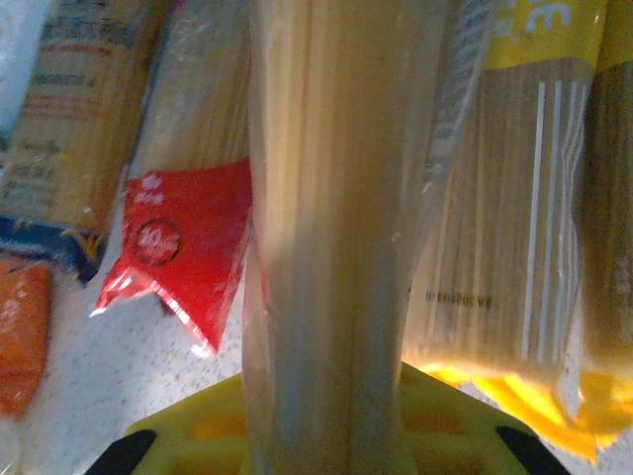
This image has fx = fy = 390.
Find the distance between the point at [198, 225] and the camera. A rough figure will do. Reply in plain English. About 179 mm.
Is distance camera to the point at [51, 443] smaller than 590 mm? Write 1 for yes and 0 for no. 1
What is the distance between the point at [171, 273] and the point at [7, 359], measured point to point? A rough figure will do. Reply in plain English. Somewhere around 212 mm.
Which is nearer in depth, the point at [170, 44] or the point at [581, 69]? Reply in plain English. It's the point at [581, 69].
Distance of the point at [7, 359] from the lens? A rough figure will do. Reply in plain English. Maybe 285 mm.
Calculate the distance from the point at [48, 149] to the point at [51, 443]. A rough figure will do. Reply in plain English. Around 224 mm.
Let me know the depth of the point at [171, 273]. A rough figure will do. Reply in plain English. Roughly 174 mm.
